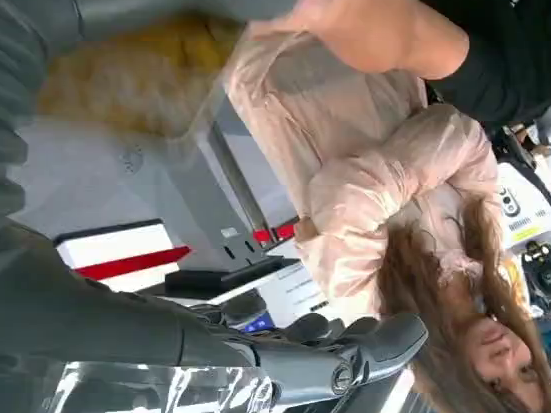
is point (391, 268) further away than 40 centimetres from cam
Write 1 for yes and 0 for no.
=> 1
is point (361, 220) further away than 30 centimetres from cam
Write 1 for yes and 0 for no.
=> 1
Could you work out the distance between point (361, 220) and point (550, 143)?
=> 161.1 centimetres
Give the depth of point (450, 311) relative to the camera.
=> 73.2 centimetres
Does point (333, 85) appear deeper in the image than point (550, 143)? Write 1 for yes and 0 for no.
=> 0
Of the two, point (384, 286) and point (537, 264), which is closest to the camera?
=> Point (384, 286)
